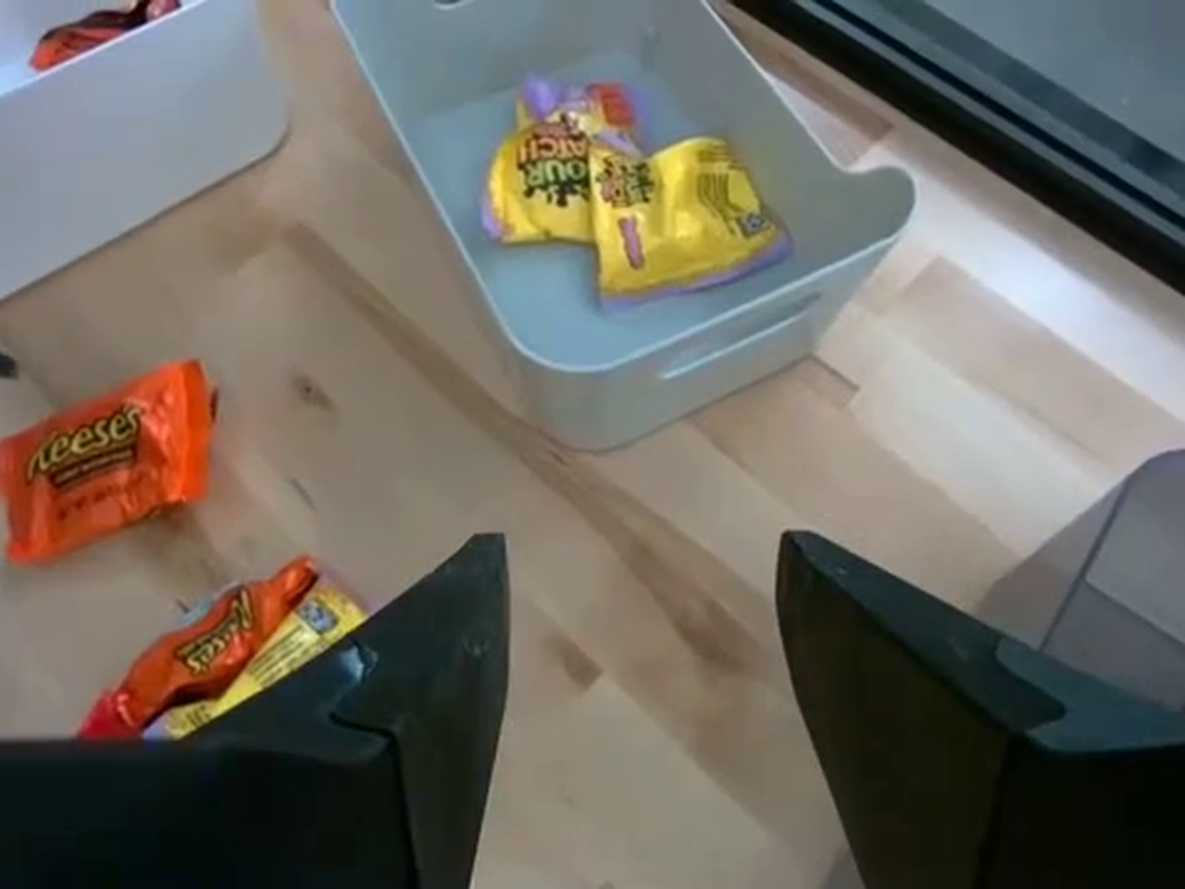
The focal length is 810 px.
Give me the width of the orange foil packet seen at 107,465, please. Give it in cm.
4.7
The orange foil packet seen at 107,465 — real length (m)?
0.078
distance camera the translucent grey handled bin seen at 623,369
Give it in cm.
22.9
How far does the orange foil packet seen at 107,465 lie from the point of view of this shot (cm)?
28.1
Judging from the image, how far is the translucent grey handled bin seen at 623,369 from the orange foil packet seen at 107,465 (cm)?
18.8
